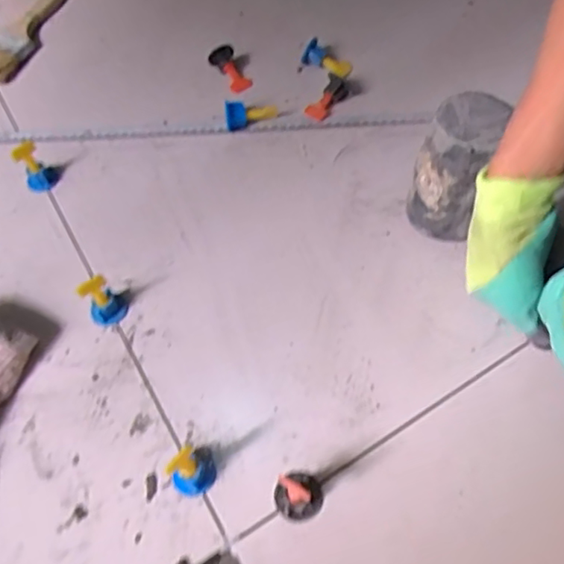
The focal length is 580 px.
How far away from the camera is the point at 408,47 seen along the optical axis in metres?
0.69

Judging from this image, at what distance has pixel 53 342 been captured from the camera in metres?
0.52

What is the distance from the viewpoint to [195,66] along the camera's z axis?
2.289 feet

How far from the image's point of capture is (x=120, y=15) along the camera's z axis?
76.1cm

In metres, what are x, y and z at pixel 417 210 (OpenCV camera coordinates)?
(0.122, -0.064, 0.519)

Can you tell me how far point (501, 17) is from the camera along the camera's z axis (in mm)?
703

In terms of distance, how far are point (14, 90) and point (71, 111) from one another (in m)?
0.08

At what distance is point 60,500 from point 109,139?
0.38 meters

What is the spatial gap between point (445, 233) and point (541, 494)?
0.22 m

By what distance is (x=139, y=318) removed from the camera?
0.53 meters

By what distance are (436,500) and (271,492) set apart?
0.12 meters

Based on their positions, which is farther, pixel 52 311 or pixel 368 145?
pixel 368 145

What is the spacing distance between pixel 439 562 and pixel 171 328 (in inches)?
11.15

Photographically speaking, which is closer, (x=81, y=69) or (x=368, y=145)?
(x=368, y=145)

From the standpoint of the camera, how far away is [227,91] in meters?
0.66

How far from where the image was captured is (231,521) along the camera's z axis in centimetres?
43.7

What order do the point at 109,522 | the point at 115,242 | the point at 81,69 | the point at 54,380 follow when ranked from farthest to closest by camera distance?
the point at 81,69, the point at 115,242, the point at 54,380, the point at 109,522

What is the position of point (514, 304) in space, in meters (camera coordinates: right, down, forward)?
(0.174, 0.016, 0.435)

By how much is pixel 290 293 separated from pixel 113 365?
0.17 metres

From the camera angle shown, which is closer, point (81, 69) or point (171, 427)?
point (171, 427)

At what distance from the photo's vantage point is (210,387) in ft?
1.61

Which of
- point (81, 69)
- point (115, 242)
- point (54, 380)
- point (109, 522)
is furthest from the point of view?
point (81, 69)

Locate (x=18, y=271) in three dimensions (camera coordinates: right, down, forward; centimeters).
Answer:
(-25.2, -1.1, 55.4)
